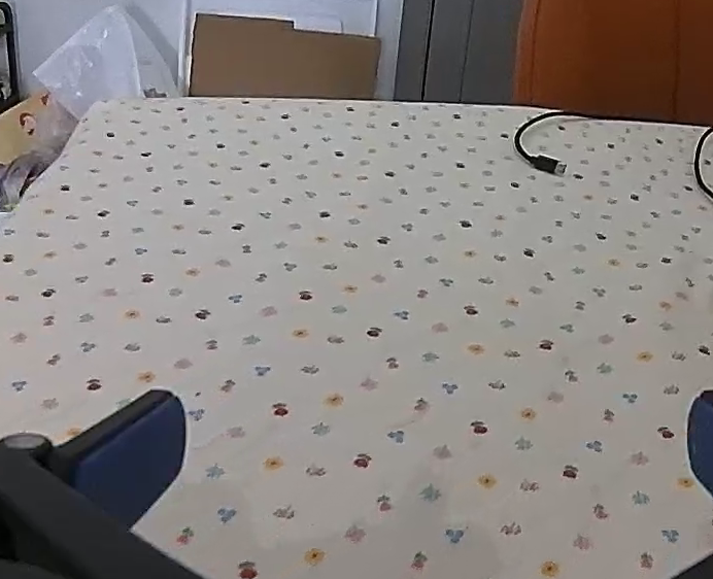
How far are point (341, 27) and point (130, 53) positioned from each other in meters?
0.498

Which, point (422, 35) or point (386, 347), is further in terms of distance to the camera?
point (422, 35)

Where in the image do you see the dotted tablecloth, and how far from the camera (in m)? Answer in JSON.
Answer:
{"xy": [367, 311], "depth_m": 0.399}

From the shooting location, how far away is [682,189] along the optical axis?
53.4cm

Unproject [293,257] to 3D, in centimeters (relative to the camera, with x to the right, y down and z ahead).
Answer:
(-3.6, -1.8, 43.7)

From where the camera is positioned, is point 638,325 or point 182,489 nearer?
point 182,489

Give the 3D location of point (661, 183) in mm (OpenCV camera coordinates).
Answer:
(229, -78, 541)

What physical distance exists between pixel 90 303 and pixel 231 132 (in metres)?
0.227

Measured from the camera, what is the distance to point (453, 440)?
1.074 ft

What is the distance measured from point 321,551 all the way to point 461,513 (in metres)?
0.058

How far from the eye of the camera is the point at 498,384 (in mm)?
358

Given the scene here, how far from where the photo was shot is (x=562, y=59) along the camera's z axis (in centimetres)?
68.6

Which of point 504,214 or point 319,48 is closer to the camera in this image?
point 504,214

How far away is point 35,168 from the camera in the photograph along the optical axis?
1705 mm

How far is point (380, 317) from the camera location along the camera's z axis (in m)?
0.395

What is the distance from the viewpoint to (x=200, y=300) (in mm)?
399

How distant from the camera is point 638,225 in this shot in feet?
1.602

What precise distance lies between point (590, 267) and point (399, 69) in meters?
1.443
